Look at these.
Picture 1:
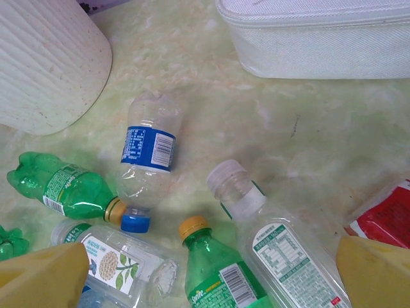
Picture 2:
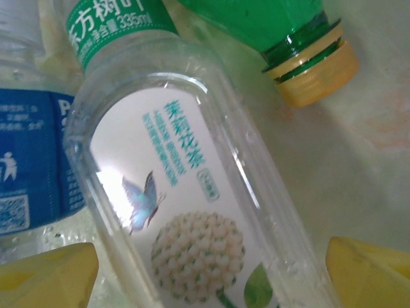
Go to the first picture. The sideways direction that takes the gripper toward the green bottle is left.
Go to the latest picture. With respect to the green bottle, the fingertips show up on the left side of the frame.
